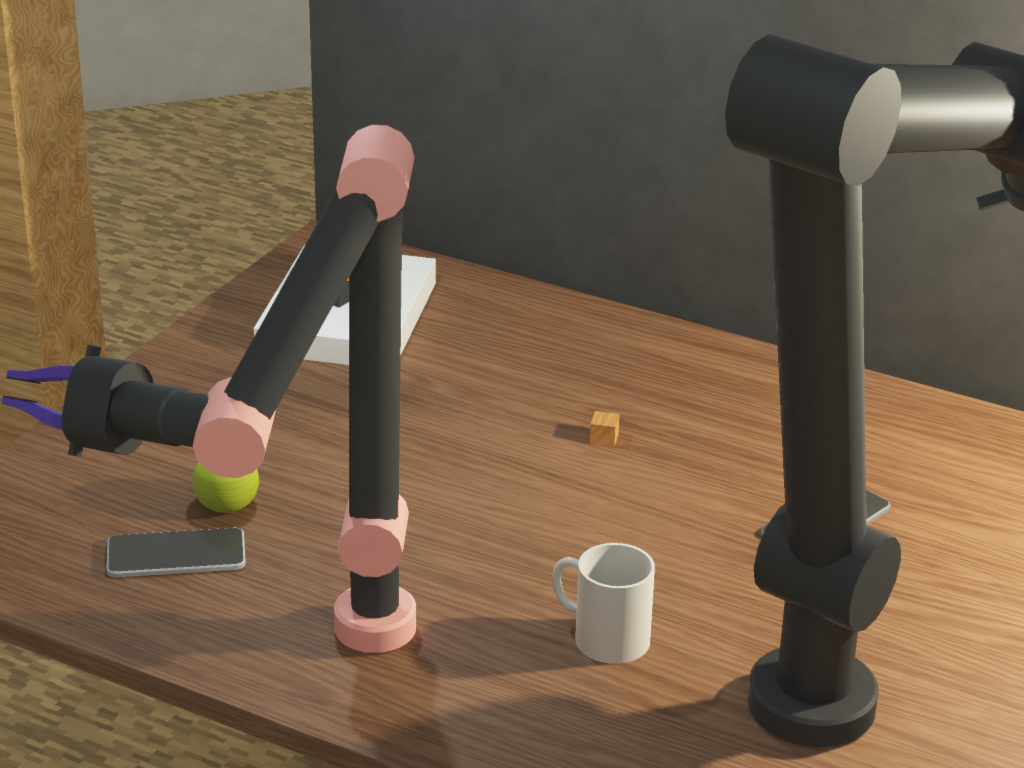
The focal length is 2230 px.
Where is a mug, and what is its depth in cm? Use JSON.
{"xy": [610, 601], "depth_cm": 230.9}
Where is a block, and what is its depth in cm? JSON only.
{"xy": [604, 429], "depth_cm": 269.7}
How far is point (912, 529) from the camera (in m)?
2.571
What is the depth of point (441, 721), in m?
2.266
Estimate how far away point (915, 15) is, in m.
2.650
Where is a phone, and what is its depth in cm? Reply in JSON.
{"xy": [175, 552], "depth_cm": 249.3}
